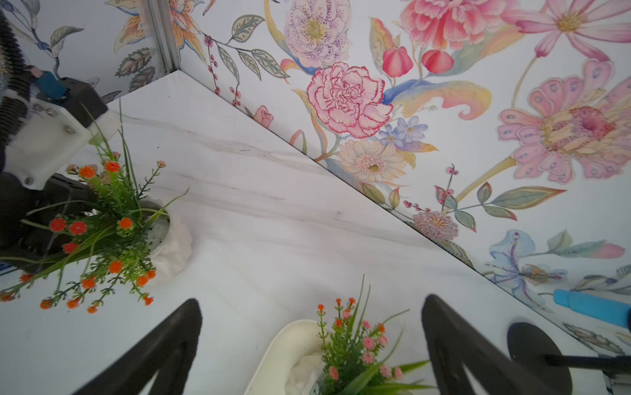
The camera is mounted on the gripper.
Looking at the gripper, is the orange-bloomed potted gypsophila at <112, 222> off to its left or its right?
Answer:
Left.
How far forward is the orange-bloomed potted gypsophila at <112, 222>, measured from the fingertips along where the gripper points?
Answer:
11.0 cm.
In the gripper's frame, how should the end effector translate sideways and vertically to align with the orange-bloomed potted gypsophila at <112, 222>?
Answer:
Left 18.7 cm, down 3.2 cm.
